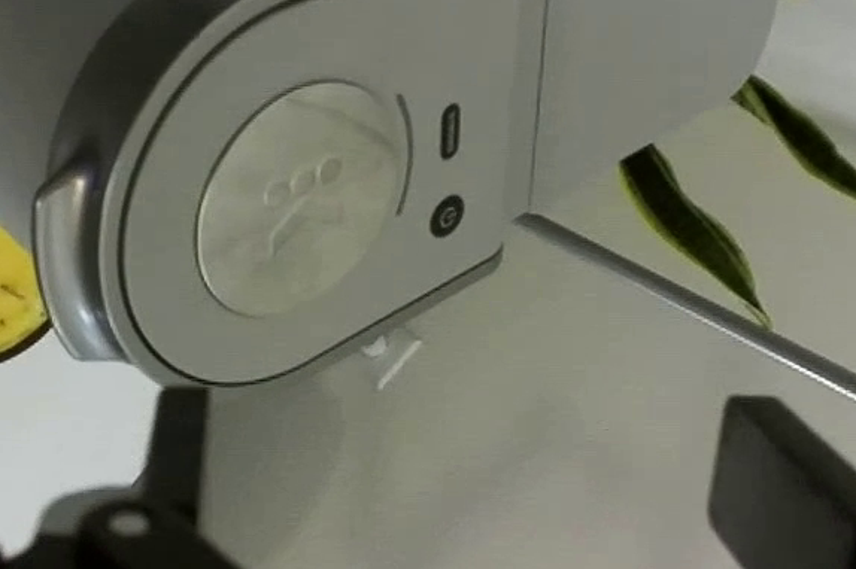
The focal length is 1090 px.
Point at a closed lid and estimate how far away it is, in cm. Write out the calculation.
Position in the image: (304, 180)
Edge pixels: (233, 310), (364, 92)
Span in the image = √((364 - 233)² + (310 - 92)²) = 254 px
Actual span ≈ 6.2 cm
Distance = focal length × actual span / span in the image = 1090 × 6.2 / 254 = 26.6 cm
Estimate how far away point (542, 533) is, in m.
1.065
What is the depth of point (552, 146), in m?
0.341
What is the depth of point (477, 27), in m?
0.288
